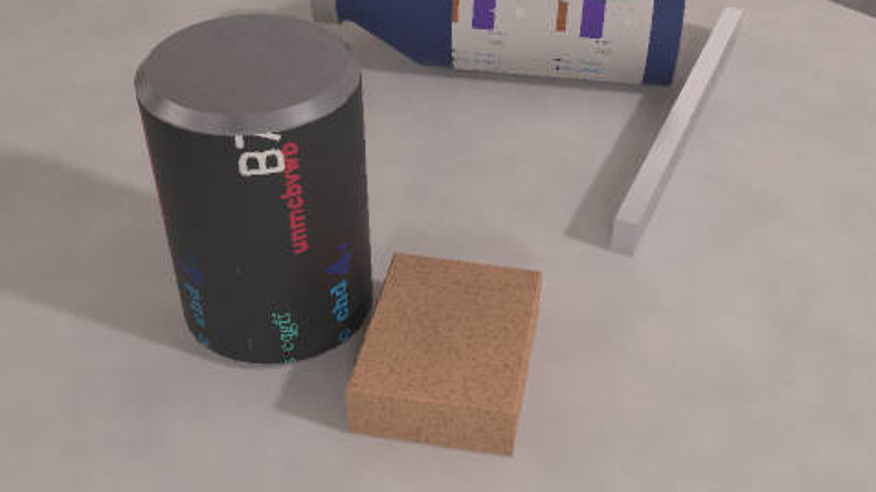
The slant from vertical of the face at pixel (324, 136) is 0°.
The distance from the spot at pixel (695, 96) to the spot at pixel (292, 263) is 9.7 in.
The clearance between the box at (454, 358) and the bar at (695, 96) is 2.1 in.
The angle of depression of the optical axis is 39°.
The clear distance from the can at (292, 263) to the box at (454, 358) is 0.3 in.
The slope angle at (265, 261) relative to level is 90°.
